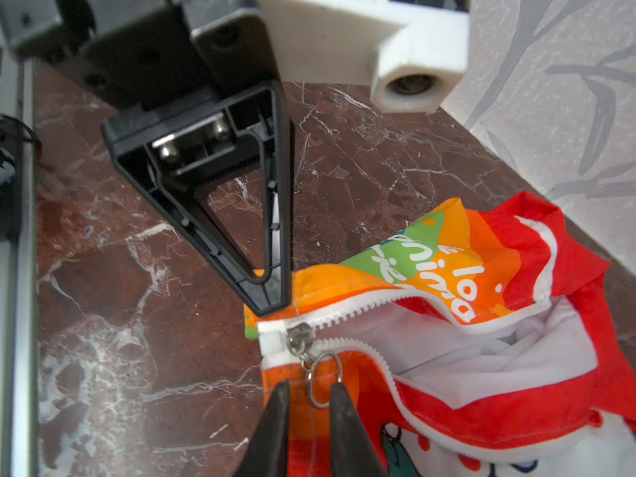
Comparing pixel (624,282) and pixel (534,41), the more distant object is pixel (534,41).
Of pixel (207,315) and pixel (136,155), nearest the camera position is pixel (136,155).
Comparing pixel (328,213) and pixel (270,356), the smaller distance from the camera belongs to pixel (270,356).
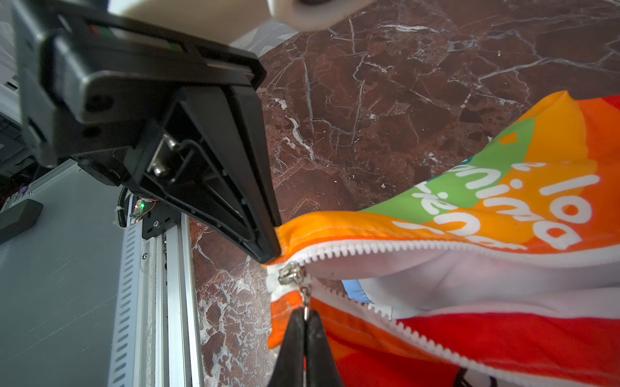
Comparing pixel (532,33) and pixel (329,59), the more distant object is pixel (329,59).
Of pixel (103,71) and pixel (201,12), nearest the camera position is pixel (103,71).
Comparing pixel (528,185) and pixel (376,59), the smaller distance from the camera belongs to pixel (528,185).
